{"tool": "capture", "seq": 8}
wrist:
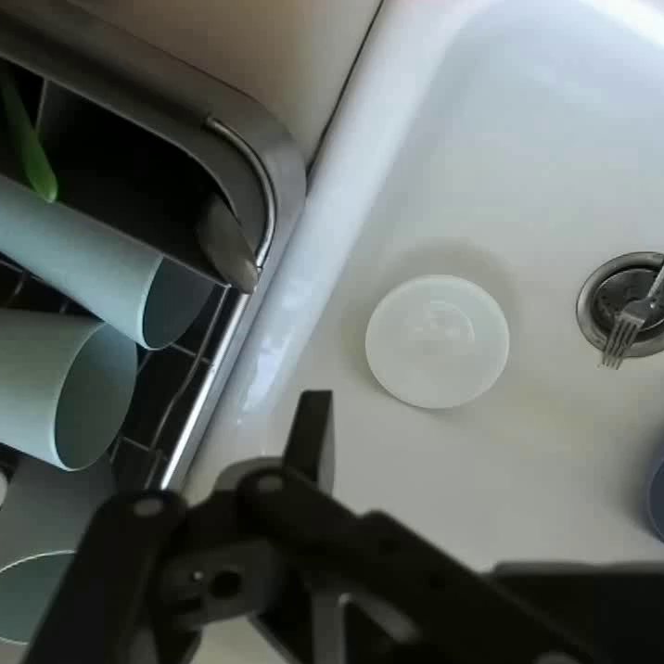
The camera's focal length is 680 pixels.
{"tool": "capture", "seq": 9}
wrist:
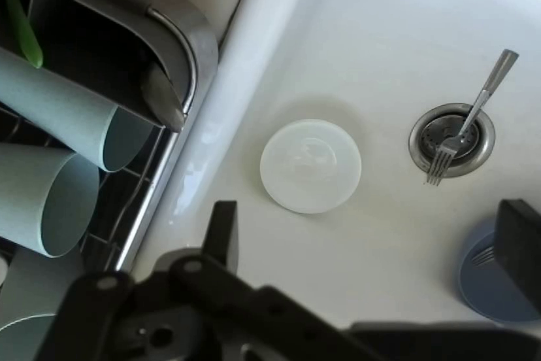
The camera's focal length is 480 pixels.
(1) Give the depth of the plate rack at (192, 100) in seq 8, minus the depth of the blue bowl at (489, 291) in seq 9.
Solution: -36.5 cm.
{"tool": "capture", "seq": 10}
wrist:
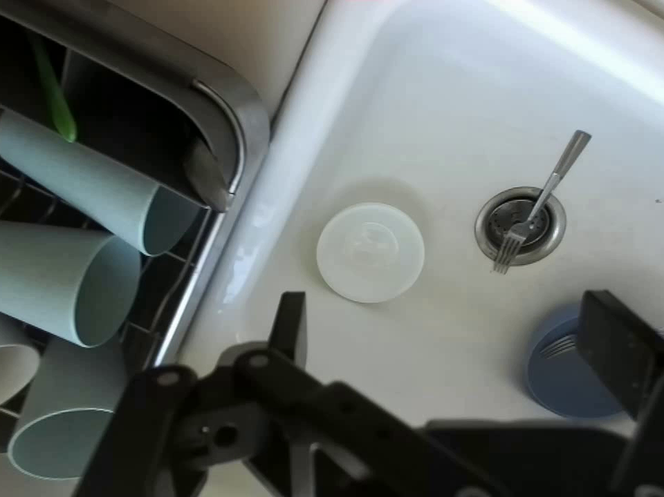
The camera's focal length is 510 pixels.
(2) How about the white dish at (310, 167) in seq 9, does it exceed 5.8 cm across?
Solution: Yes.
